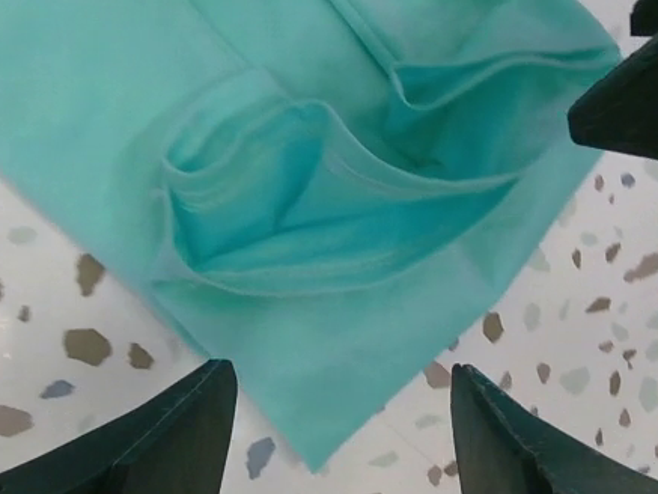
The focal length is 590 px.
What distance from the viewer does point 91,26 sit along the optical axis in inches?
9.49

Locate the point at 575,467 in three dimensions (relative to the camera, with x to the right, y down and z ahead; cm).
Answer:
(3.4, 3.1, 7.8)

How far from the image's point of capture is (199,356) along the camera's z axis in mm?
257

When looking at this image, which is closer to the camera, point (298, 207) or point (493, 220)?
point (298, 207)

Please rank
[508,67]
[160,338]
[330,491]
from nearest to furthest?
[508,67] → [160,338] → [330,491]

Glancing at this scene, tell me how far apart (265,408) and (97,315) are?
81 millimetres

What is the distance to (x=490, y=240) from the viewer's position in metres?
0.28

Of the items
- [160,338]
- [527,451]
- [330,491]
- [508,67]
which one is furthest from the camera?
[330,491]

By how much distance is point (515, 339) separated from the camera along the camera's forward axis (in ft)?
0.99

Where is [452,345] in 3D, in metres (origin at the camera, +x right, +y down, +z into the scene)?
(0.063, 0.050, 0.292)

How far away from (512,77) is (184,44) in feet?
0.44

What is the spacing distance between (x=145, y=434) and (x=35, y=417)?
0.17m

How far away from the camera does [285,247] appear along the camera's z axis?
0.24m

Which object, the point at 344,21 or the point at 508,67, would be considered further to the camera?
the point at 344,21

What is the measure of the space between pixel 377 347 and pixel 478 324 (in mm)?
65

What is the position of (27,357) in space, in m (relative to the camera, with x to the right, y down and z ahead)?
(-0.119, 0.044, 0.238)

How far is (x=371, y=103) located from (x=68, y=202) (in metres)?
0.14

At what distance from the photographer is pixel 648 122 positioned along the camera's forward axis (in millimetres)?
154

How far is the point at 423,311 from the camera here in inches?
10.54

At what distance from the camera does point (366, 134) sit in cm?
27.1

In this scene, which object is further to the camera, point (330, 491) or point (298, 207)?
point (330, 491)

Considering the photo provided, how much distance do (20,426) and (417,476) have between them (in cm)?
18.0

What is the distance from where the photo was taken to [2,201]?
0.24 metres
